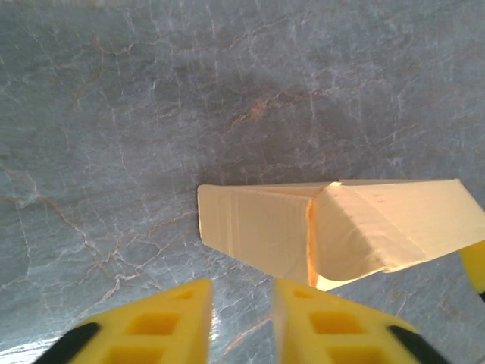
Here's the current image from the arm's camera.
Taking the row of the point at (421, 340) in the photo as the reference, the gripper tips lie above it.
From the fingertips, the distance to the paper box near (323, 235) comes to 4.4 cm.
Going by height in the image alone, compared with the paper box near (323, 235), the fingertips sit lower.
